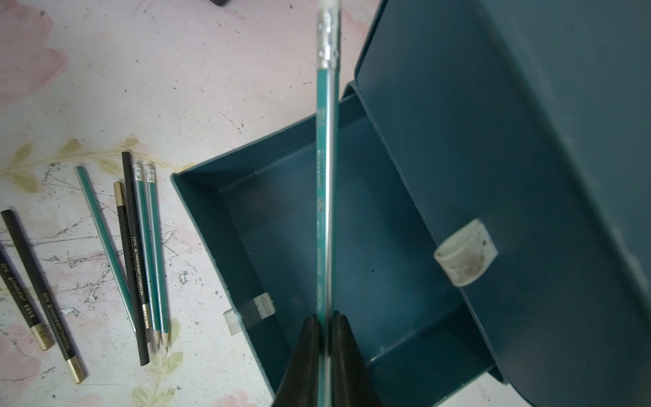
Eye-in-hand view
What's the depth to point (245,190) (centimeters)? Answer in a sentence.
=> It's 19.4 cm away.
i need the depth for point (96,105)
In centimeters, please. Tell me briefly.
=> Roughly 25.3 cm.
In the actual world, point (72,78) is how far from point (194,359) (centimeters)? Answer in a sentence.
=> It's about 31.7 cm.
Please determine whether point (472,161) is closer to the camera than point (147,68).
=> Yes
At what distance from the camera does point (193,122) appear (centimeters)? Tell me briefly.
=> Roughly 26.6 cm.
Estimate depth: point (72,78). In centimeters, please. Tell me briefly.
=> Roughly 25.2 cm from the viewpoint.
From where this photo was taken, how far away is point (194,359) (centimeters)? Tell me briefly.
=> Close to 24.2 cm.
